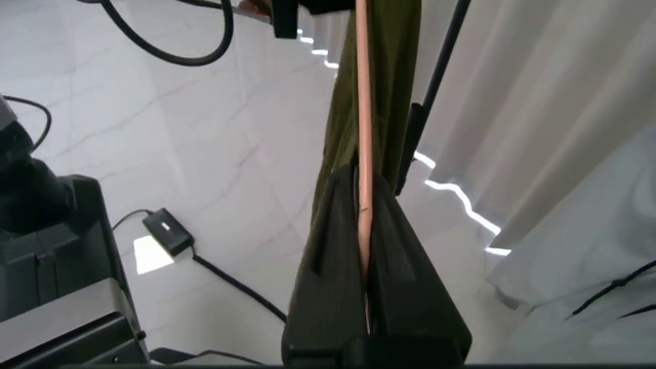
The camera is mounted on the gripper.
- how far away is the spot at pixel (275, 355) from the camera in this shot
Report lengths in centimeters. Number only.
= 102.3
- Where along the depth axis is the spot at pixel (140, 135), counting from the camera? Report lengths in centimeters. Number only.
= 169.1
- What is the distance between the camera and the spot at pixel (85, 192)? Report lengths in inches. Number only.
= 19.5
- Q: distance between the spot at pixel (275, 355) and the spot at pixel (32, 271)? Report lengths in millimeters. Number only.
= 769
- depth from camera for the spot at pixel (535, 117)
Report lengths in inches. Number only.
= 45.0
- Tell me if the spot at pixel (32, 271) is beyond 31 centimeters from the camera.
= yes
